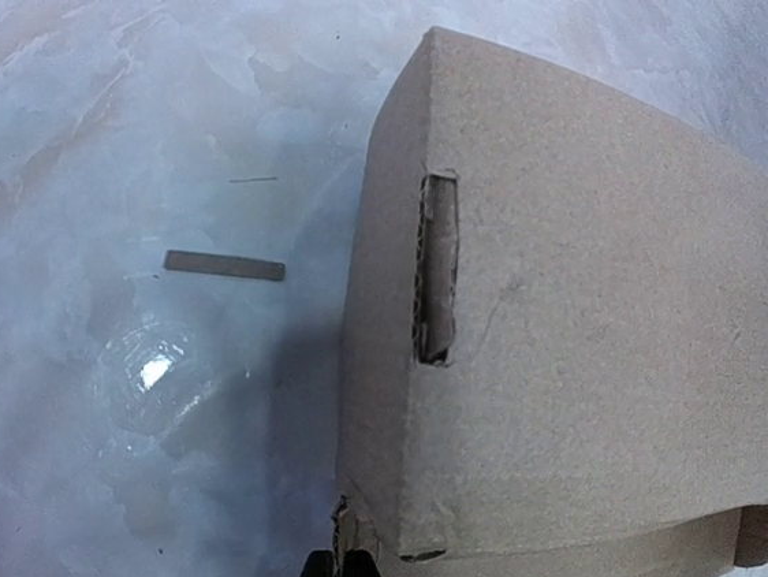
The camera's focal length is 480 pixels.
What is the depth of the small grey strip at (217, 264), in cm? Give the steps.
Real size ≈ 3.0 cm
Edges: (166, 259), (284, 271)
Size in the image = √((284 - 166)² + (271 - 259)²) = 119 px
Depth = focal length × real size / size in the image = 480 × 3.0 / 119 = 12.1 cm
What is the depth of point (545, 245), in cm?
7.4
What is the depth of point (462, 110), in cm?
7.6
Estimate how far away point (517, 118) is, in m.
0.077
